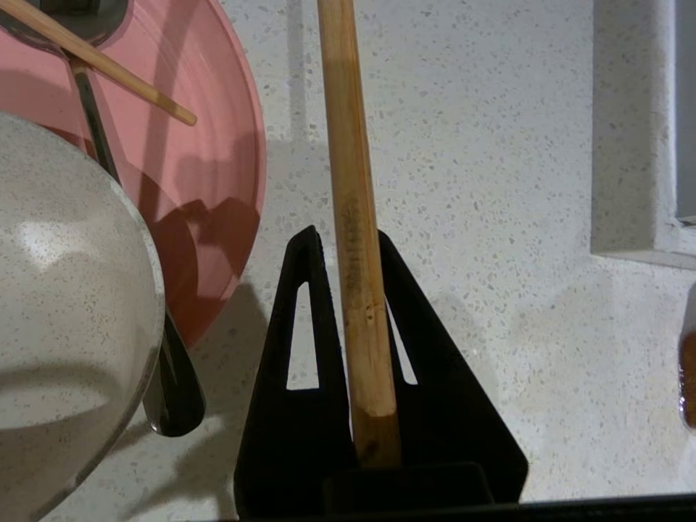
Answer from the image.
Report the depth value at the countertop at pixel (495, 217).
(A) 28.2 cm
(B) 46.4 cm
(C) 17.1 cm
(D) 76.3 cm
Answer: A
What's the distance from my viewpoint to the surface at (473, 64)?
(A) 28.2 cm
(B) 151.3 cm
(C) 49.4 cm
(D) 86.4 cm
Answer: A
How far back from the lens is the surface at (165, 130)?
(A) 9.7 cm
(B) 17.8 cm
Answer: B
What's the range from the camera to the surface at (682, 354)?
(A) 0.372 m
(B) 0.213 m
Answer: A
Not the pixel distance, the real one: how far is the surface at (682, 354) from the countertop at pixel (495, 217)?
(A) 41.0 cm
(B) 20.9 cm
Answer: B
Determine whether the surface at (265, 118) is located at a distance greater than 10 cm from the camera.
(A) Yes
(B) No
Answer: A
